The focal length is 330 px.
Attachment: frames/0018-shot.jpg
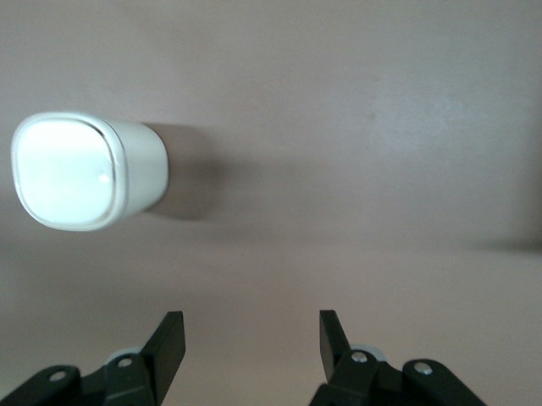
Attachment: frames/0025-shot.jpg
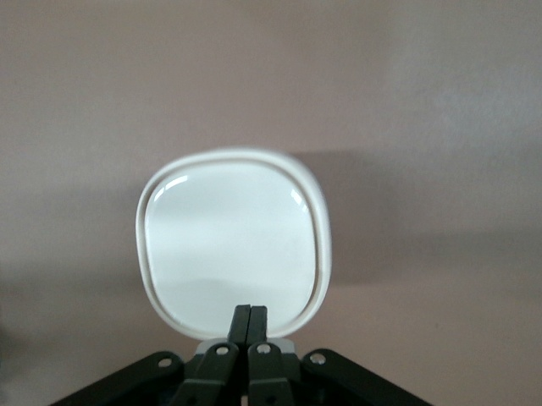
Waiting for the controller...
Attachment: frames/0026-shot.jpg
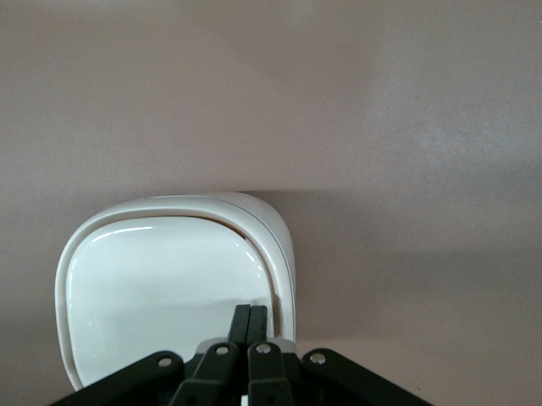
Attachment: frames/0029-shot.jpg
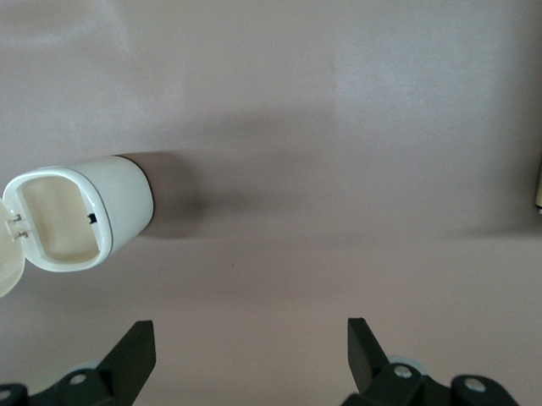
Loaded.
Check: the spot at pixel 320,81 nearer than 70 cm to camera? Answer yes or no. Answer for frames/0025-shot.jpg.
yes
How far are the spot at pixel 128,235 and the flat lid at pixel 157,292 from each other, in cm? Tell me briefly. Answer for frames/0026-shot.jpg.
Roughly 3.3 cm in a straight line.
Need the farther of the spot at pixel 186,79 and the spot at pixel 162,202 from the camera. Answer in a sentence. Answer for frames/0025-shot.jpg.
The more distant is the spot at pixel 186,79.
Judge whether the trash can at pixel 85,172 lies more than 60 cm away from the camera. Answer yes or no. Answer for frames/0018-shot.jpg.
no
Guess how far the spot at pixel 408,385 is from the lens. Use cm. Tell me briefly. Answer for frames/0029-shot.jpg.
8.9 cm, roughly.
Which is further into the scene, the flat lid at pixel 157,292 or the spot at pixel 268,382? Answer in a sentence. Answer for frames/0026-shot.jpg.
My answer is the flat lid at pixel 157,292.
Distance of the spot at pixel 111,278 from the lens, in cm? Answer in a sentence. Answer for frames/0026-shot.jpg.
The depth is 16.9 cm.
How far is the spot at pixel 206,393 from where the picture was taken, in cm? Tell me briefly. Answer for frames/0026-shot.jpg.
Around 8.0 cm.
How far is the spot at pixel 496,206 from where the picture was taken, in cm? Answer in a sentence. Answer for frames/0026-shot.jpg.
Its depth is about 27.7 cm.
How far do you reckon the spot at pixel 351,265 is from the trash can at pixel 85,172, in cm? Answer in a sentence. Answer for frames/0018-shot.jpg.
It's about 35.7 cm.
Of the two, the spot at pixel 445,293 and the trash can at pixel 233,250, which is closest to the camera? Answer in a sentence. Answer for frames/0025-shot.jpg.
The trash can at pixel 233,250 is closest.
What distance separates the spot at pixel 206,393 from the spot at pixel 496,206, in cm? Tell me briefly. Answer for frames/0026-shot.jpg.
Best guess: 28.9 cm.
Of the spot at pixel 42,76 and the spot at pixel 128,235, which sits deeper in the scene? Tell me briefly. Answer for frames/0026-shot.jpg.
the spot at pixel 42,76
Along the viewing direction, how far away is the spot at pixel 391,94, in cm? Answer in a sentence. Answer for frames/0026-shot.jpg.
Its depth is about 27.7 cm.
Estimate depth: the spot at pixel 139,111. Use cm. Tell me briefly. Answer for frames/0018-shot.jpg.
Roughly 46.7 cm.
